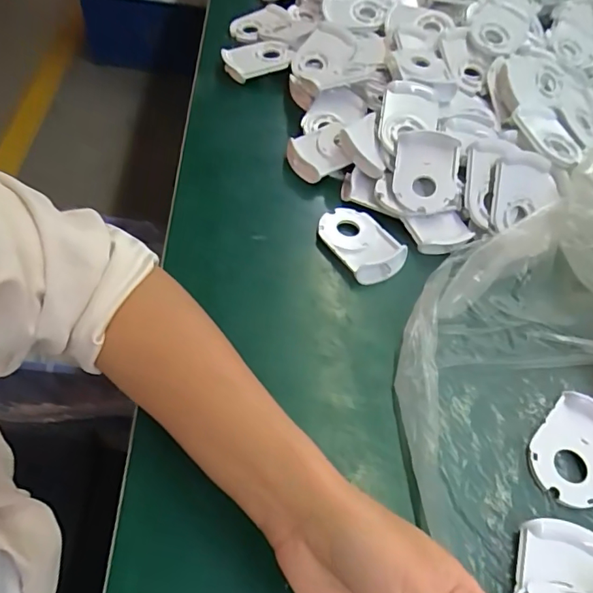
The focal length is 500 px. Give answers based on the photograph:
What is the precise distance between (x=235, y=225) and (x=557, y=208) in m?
0.298

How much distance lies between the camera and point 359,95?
548mm

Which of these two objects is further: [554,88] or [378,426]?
[554,88]

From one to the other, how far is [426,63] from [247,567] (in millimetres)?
517

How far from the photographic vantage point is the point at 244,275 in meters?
0.419

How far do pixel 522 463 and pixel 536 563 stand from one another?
0.069 m

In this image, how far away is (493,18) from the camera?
0.569 m

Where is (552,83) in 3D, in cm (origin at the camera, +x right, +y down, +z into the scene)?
(28.5, -23.7, 55.4)

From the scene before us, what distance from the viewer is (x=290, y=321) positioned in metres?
0.398

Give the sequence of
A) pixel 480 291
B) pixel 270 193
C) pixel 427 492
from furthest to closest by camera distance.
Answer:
pixel 270 193
pixel 480 291
pixel 427 492

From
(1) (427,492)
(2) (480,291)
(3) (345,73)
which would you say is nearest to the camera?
(1) (427,492)

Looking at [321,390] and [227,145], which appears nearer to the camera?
[321,390]

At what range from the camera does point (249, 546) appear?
0.292 metres

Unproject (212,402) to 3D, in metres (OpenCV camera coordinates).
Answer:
(-0.047, 0.060, 0.281)

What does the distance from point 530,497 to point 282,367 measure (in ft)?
0.630

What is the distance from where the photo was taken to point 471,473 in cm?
34.3

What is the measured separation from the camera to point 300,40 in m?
0.592

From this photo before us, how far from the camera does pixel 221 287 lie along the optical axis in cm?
41.0

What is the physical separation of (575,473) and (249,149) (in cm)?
40.9

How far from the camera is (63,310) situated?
0.958ft

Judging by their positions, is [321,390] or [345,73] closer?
[321,390]

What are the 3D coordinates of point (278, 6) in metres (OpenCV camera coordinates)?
(-0.024, -0.392, 0.671)

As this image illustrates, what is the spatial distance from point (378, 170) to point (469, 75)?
0.184m
